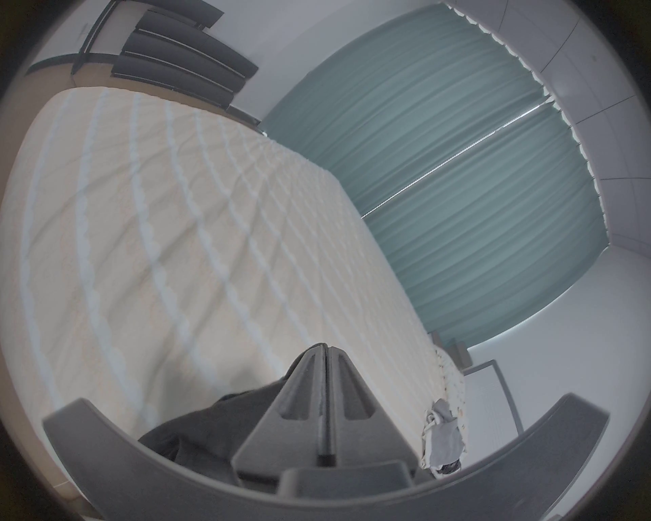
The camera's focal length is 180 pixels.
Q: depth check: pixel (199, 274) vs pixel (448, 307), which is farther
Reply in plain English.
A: It would be pixel (448, 307).
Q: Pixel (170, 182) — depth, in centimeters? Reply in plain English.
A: 19.7 cm from the camera.
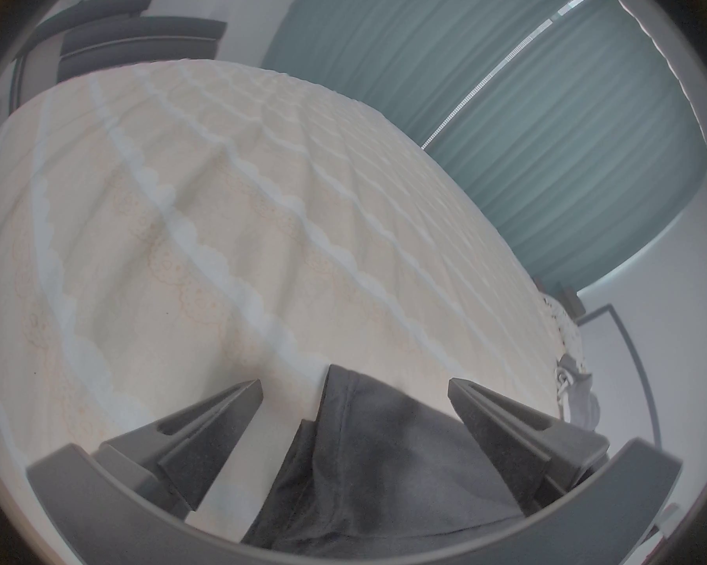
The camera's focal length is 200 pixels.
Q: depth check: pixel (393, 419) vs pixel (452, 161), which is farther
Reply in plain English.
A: It would be pixel (452, 161).
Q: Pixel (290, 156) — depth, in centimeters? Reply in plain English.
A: 18.7 cm from the camera.
